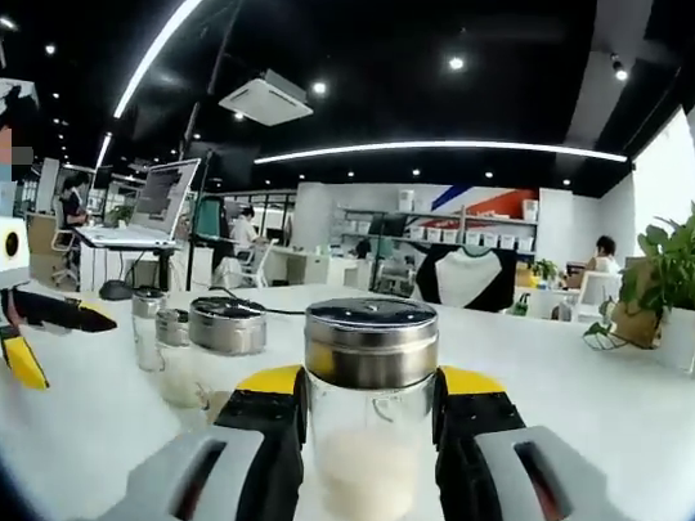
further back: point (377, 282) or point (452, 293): Point (377, 282).
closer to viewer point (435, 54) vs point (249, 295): Point (249, 295).
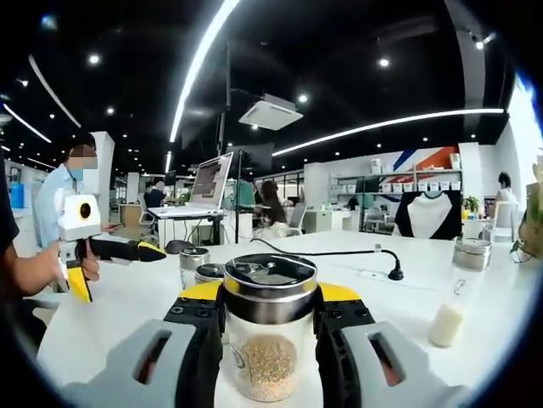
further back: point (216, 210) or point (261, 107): Point (261, 107).
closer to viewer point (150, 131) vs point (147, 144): Point (150, 131).
